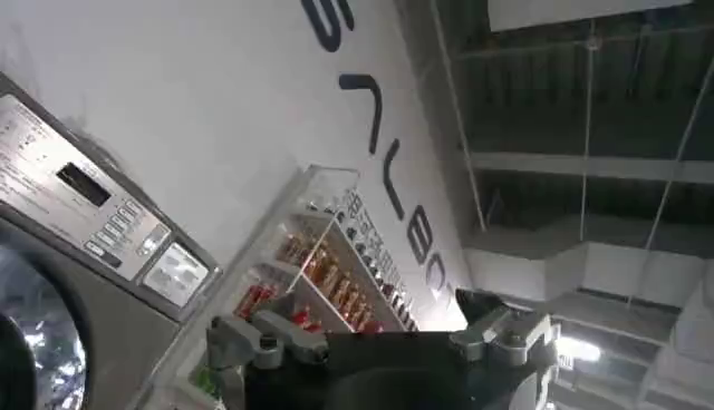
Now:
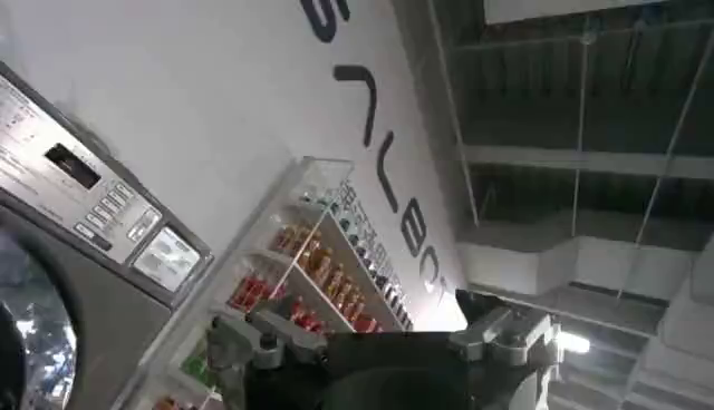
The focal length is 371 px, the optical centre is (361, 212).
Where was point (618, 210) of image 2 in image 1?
[627, 215]
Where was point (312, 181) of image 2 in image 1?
[319, 190]
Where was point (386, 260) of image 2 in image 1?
[392, 268]
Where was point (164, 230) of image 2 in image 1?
[173, 245]
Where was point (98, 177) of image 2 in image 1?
[108, 195]
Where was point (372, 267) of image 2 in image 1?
[378, 276]
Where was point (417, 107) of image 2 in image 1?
[422, 115]
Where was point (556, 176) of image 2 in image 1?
[562, 182]
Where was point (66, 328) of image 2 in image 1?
[76, 344]
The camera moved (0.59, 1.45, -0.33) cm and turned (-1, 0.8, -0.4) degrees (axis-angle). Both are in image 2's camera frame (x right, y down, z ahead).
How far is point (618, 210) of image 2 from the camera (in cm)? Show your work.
Match in image 1: (627, 215)
Lens distortion: small
With the camera's turn undone = (627, 215) rotated by (1, -0.8, 0.4) degrees = (619, 210)
Shift in x = 619 - 618 = 1 px, too small to triangulate
Depth ~ 414.8 cm
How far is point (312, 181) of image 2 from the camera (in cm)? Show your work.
Match in image 1: (319, 190)
Lens distortion: small
With the camera's turn undone = (319, 190) rotated by (1, -0.8, 0.4) degrees = (314, 183)
Shift in x = 314 - 312 = 2 px, too small to triangulate
Depth ~ 213.0 cm
